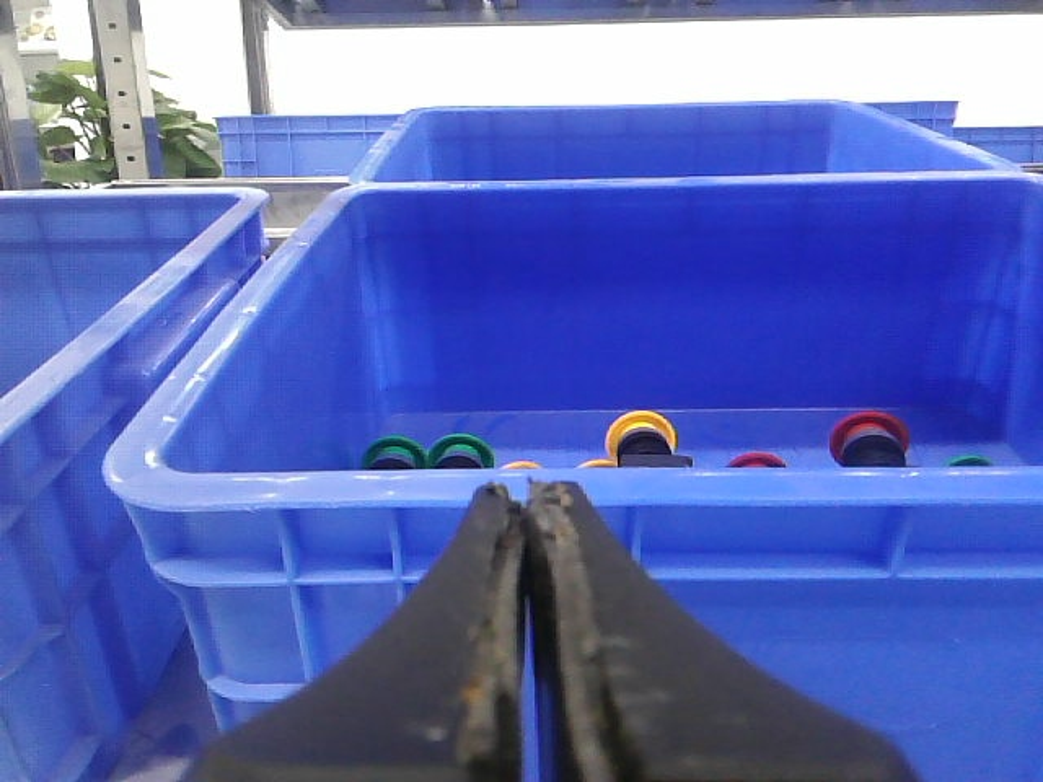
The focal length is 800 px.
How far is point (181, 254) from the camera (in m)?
0.38
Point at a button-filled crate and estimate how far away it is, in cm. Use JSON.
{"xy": [755, 308], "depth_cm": 51.4}
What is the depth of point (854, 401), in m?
0.54
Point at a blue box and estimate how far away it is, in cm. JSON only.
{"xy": [812, 137], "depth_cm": 79.2}
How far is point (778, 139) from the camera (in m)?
0.79
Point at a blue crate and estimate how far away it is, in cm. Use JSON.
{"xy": [258, 145], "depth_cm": 151.9}
